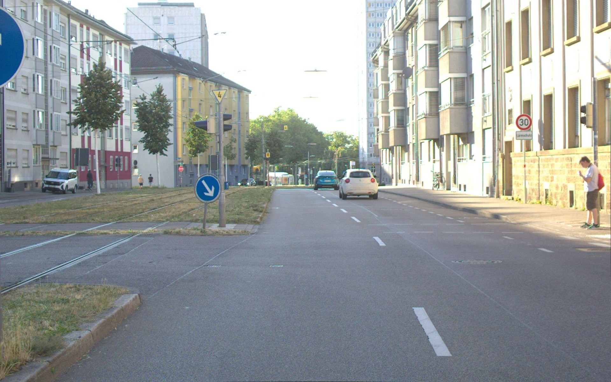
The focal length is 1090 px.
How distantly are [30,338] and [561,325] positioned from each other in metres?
5.18

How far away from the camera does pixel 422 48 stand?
76.6 metres

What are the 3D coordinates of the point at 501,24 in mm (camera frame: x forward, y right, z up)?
(46324, 8407, 6877)

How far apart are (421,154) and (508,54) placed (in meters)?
32.3

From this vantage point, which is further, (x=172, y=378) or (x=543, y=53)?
(x=543, y=53)

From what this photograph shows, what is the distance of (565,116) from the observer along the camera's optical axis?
3643cm

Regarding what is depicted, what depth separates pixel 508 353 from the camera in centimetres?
910

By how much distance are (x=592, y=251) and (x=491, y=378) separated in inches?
482

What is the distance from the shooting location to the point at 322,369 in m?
8.25

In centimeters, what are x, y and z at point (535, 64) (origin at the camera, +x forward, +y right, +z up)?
(4061, 865, 454)

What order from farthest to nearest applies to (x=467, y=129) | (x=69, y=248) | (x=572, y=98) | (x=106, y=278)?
(x=467, y=129) > (x=572, y=98) > (x=69, y=248) > (x=106, y=278)

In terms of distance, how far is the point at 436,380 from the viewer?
787cm

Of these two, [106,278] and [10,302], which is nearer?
[10,302]

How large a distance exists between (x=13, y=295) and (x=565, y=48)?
2727 centimetres

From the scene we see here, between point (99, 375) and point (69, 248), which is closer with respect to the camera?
point (99, 375)

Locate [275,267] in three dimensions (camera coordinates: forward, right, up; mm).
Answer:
(16247, -417, -1195)

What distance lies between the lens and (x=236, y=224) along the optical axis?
28.3 metres

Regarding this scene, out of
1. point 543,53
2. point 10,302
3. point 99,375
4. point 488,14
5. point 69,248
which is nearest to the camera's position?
point 99,375

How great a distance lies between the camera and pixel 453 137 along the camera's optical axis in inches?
2431

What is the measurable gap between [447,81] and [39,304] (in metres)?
53.6

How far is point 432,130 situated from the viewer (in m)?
64.6

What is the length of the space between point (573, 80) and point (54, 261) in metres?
22.8

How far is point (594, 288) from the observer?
1384 cm
